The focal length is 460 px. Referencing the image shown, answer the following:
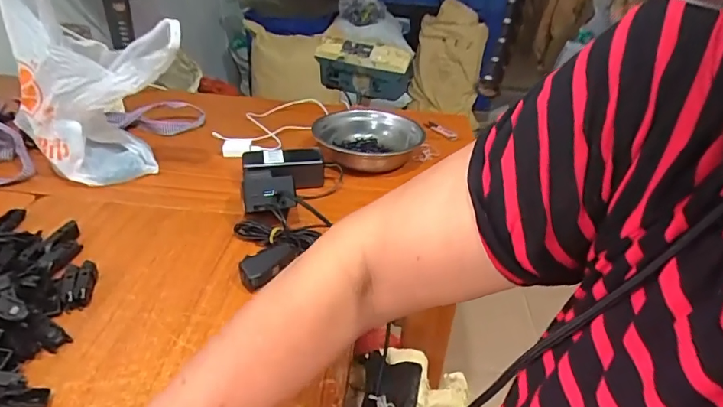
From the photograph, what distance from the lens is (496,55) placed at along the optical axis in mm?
2512

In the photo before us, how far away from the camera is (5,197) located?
2.294 ft

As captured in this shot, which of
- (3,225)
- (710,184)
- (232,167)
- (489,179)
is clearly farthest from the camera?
(232,167)

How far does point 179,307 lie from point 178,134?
1.582 feet

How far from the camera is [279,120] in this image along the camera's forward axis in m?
1.052

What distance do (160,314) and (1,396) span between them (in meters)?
0.149

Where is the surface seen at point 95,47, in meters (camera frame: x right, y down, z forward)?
(-0.392, -0.230, 0.681)

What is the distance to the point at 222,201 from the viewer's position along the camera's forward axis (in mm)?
707

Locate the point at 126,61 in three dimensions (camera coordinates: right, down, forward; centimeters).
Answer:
(-32.6, -19.7, 64.1)

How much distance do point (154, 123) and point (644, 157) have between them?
2.867ft

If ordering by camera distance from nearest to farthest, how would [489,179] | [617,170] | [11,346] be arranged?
[617,170], [489,179], [11,346]

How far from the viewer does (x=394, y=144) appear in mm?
878

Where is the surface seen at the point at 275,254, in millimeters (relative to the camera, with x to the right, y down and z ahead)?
(-104, 62, 561)

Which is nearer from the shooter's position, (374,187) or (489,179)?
(489,179)

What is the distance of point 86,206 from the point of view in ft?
2.204

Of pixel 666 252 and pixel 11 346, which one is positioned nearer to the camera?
pixel 666 252

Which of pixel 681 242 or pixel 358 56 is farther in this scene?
pixel 358 56

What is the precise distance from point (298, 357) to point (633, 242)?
207mm

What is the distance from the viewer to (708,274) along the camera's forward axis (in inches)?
6.88

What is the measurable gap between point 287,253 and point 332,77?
2.567ft

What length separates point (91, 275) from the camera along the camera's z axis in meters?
0.531

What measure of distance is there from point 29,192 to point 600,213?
77.8cm

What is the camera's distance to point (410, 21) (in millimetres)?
2424
